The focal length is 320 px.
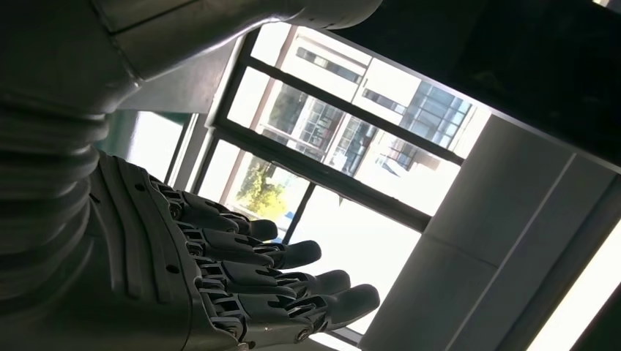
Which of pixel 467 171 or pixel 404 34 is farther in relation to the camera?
pixel 467 171

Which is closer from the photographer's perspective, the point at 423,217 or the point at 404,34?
the point at 404,34

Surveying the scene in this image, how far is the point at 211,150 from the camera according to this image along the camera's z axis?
9.699ft

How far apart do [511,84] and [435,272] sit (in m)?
2.669

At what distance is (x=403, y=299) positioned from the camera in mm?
2819

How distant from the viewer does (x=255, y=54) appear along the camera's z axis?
283.0 centimetres

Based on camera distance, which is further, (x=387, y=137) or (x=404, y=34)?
(x=387, y=137)

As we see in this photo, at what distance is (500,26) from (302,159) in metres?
2.622

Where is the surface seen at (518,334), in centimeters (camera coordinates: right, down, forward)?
(174.0, 130.1, 261.1)

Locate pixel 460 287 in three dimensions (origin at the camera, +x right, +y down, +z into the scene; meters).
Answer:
(1.304, 0.939, 2.711)

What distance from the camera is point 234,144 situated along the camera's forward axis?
9.703 feet

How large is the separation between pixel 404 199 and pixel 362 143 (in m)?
0.655

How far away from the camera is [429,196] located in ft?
9.516

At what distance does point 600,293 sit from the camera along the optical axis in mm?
1534

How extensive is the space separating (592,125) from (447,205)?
2406 millimetres

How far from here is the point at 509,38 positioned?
0.366 metres

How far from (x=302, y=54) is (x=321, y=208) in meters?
1.468

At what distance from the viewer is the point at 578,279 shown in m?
1.630

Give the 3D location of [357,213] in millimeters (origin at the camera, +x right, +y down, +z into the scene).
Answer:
(445, 328, 3001)

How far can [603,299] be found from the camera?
1516 mm

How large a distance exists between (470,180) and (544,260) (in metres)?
0.890
